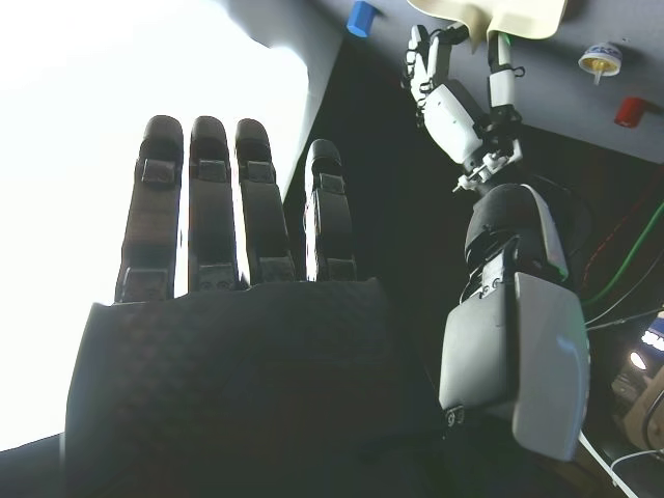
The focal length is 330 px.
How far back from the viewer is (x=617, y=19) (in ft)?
1.050

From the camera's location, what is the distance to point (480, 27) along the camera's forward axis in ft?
1.297

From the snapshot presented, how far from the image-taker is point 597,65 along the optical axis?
1.227 feet

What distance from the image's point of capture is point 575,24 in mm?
357

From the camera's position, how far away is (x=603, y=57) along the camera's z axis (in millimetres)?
355
